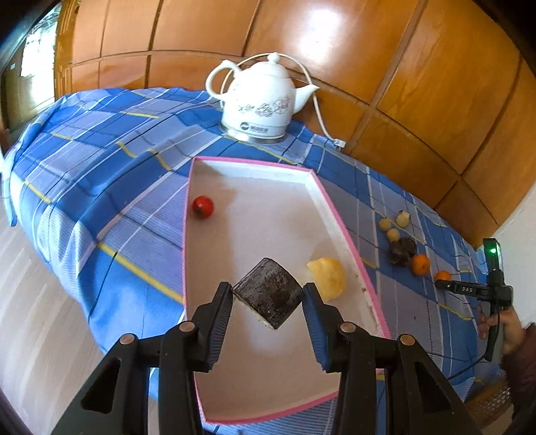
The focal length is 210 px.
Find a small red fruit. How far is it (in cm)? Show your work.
Pixel: (203, 206)
Opposite edges: (194, 198), (211, 215)
Span in the image = sqrt((211 - 194)^2 + (215 - 198)^2) = 24 px
Real span: about 2.7 cm
Depth = focal length * real span / span in the image = 210 * 2.7 / 24 = 23.6 cm
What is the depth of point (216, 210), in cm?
24.7
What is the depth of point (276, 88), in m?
0.323
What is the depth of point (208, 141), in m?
0.358
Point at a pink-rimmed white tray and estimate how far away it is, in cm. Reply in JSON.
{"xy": [338, 221], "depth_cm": 26.1}
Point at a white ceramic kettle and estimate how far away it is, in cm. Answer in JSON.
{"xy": [262, 104], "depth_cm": 33.5}
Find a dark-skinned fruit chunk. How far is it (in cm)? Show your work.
Pixel: (268, 292)
Opposite edges: (248, 272), (293, 312)
Span in the image = sqrt((293 - 248)^2 + (312 - 272)^2) = 60 px
Real span: about 3.4 cm
Depth = focal length * real span / span in the image = 210 * 3.4 / 60 = 11.9 cm
